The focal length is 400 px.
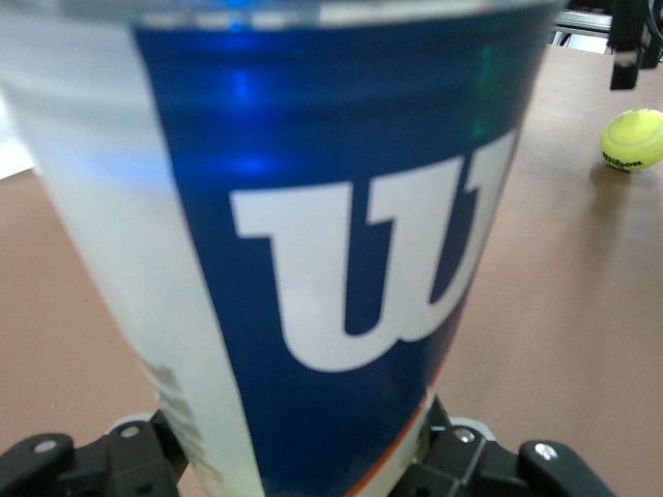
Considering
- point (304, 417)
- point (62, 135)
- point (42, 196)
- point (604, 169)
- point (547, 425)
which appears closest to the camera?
point (62, 135)

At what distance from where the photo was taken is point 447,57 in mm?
59

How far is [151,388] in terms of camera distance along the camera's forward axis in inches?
8.90

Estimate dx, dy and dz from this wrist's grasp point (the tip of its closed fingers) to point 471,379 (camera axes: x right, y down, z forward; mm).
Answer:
(93, 15, 78)

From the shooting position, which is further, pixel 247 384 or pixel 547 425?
pixel 547 425

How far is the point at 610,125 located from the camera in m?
0.454

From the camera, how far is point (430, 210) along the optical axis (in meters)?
0.074

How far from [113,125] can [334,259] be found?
40 mm

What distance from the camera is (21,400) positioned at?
0.216 meters

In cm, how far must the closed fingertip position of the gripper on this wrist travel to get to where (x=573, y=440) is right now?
15.4

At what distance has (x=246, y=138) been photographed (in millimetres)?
62

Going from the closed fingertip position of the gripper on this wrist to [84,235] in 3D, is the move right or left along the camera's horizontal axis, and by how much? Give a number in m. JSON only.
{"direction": "left", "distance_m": 0.035}

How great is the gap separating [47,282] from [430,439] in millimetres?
288

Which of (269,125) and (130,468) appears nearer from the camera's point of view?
(269,125)

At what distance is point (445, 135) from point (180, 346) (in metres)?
0.061

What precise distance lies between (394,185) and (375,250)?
0.47 inches

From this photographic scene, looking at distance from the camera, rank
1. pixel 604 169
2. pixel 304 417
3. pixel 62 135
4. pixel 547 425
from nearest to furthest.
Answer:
pixel 62 135, pixel 304 417, pixel 547 425, pixel 604 169

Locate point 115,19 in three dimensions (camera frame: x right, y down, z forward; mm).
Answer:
(-30, -32, 55)

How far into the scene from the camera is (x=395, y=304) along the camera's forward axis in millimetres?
81

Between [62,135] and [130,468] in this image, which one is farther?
[130,468]

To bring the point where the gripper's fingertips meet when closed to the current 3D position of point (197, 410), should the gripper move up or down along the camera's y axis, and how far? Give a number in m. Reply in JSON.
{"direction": "up", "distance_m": 0.028}

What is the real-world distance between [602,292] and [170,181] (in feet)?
1.108

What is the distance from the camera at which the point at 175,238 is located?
64 mm

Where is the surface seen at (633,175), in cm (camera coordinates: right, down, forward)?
(34.3, -8.9, 45.6)

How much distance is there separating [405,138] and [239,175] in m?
0.027

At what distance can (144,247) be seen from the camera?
6.5 centimetres

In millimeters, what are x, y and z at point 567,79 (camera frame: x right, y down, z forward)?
(432, -323, 740)
